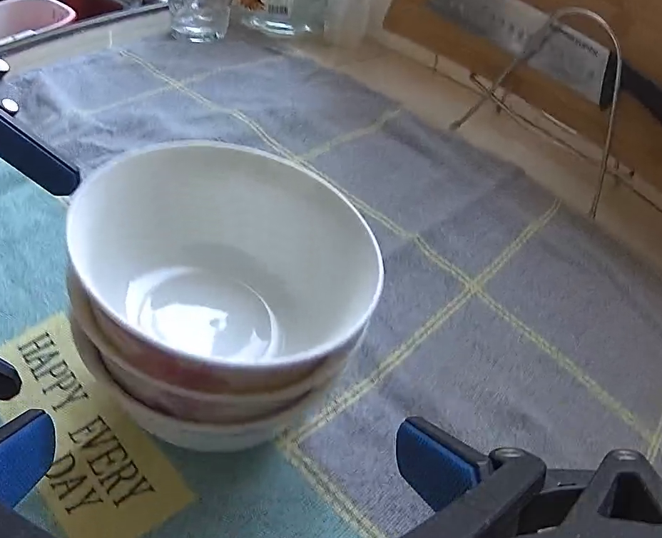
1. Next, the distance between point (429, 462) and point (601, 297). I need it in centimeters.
27.8
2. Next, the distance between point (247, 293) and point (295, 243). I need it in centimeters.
2.9
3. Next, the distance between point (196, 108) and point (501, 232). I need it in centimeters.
25.5
